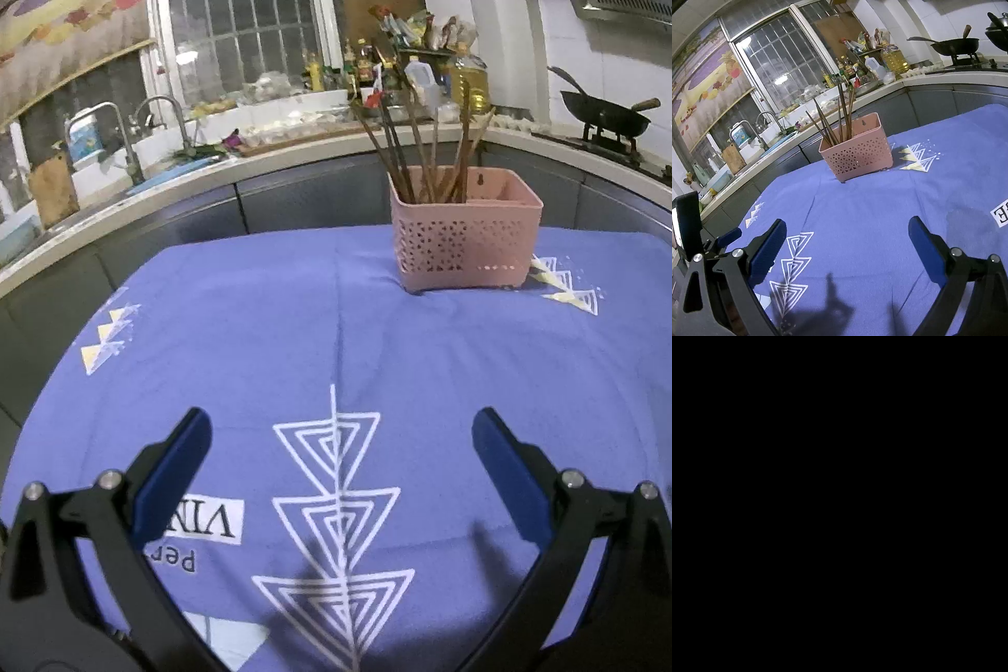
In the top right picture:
Work out how far the cloth near (897, 202) is from the camera's viewpoint. Use centimetres.
Answer:
28.4 cm
what is distance of the chopsticks near (840, 128) to the camera
Use centimetres.
Answer:
43.8 cm
How far does the point at (942, 217) lie from the point of view of this shot in centimetres?
Answer:
20.4 cm
What is the range offset of the point at (924, 168) behind the point at (854, 238) in centimetres?
Answer:
4.4 cm
